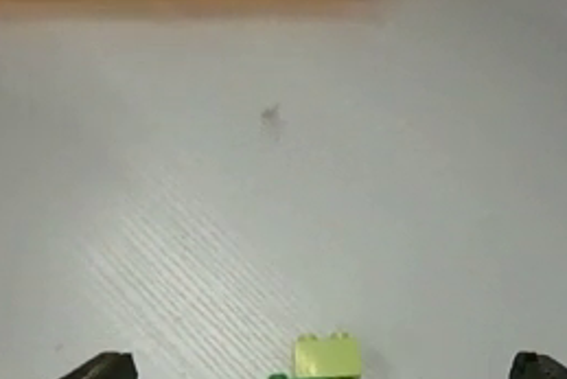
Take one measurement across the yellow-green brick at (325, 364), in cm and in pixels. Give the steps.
True size ≈ 3.2 cm
Edges: (292, 364), (360, 364)
Apparent size = 360 − 292 = 68 px
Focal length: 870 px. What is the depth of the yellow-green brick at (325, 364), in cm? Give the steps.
Depth = focal length × true size ÷ apparent size = 870 × 3.2 ÷ 68 = 40.9 cm
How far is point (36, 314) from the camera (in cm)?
44.3
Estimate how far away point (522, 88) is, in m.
0.53
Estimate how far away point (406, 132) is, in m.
0.51
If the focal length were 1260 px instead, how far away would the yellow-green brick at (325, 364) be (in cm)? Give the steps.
Depth = focal length × true size ÷ apparent size = 1260 × 3.2 ÷ 68 = 59.3 cm
